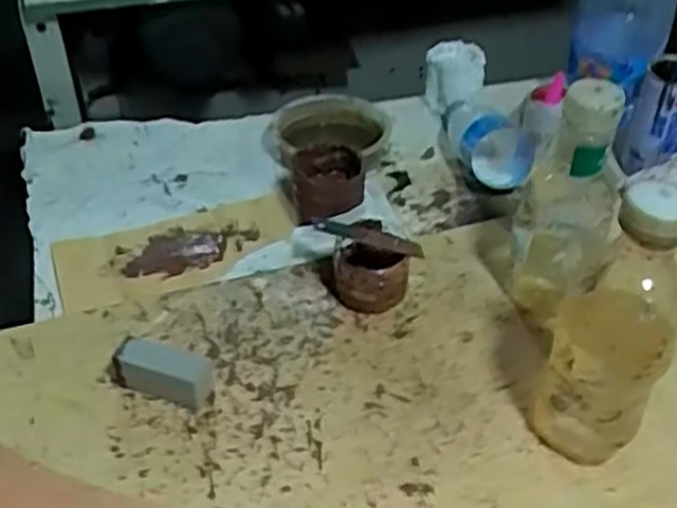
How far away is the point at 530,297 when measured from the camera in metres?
0.671

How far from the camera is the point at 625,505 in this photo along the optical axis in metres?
0.530

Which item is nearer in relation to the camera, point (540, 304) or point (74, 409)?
point (74, 409)

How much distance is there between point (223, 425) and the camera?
0.573 m

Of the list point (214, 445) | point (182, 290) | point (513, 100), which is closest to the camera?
point (214, 445)

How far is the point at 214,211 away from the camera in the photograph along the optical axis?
764mm

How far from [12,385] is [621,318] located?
43.6cm

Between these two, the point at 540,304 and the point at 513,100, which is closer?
the point at 540,304

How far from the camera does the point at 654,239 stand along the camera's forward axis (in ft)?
1.444

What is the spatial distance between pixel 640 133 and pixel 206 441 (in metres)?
0.534

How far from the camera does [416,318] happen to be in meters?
0.656

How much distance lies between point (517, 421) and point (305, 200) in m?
0.292

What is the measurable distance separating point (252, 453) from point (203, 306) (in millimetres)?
147

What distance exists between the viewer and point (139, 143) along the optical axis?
0.830 m

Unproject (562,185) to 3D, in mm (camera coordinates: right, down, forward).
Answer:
(162, -50, 568)

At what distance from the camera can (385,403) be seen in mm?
588

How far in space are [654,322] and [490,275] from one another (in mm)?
224

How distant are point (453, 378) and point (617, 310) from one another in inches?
6.60

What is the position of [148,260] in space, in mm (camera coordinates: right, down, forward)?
(-172, 6, 715)

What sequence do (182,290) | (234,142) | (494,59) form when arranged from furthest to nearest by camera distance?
(494,59), (234,142), (182,290)

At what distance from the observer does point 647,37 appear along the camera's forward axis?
83.4 centimetres

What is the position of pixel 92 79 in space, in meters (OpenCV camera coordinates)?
(-0.411, -0.291, 1.320)

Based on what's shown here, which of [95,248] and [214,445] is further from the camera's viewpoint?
[95,248]
